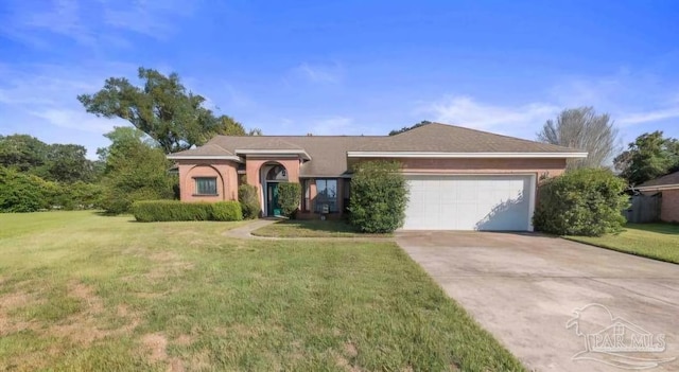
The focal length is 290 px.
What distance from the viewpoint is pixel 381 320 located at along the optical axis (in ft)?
11.6

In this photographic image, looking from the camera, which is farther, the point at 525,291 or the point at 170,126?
the point at 170,126

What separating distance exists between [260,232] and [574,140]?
132ft

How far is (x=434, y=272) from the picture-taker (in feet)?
18.5

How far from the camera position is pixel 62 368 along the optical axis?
105 inches

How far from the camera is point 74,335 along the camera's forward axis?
3.28 meters

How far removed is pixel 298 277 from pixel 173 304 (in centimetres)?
201

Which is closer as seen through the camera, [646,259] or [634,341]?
[634,341]

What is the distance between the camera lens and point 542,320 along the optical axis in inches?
142

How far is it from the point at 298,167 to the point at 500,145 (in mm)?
10342

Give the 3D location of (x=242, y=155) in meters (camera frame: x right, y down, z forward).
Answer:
(-5.80, -1.84, 17.25)

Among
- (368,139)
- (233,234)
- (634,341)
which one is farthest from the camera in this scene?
(368,139)

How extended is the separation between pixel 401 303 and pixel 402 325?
68cm

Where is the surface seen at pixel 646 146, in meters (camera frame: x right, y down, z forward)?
(25.43, -3.25, 23.91)

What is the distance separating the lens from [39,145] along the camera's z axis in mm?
51781

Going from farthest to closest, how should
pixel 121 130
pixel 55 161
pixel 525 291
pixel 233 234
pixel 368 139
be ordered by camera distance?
pixel 55 161 > pixel 121 130 > pixel 368 139 > pixel 233 234 > pixel 525 291

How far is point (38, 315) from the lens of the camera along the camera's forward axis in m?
3.81

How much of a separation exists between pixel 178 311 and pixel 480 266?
18.5 feet

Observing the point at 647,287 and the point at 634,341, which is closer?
the point at 634,341

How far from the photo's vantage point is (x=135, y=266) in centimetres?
613

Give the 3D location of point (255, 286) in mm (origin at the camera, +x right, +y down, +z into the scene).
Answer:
(-1400, 1673, 4793)

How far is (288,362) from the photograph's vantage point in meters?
2.68

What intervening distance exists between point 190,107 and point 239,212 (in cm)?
2820
